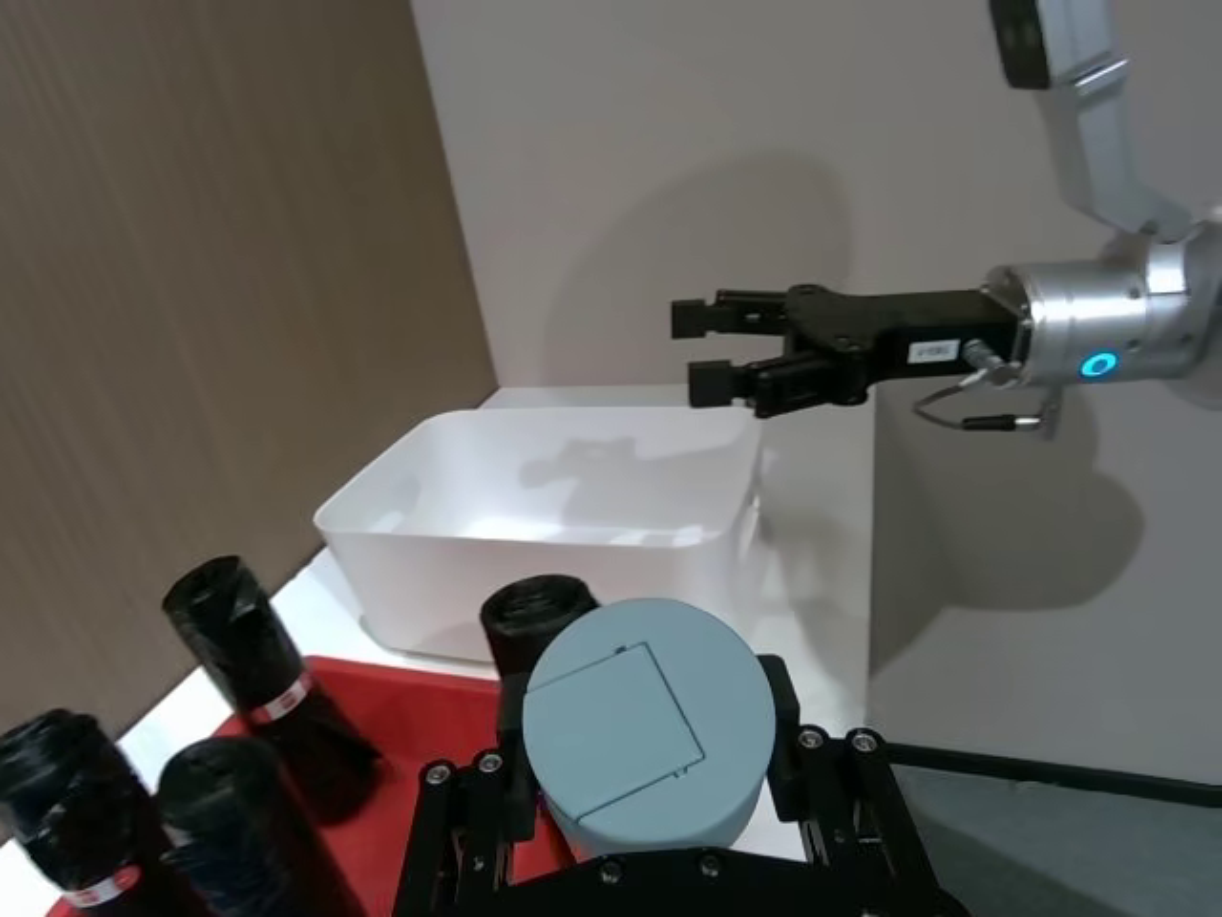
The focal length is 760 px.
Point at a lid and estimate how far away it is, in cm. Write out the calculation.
Position in the image: (650, 717)
Edge pixels: (524, 733), (774, 718)
Size in pixels = √((774 − 524)² + (733 − 718)²) = 250 px
Real size ≈ 5.0 cm
Distance from the camera = focal length × real size ÷ size in pixels = 760 × 5.0 ÷ 250 = 15.2 cm
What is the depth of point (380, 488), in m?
0.59
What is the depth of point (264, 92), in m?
0.64
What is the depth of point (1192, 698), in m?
0.99
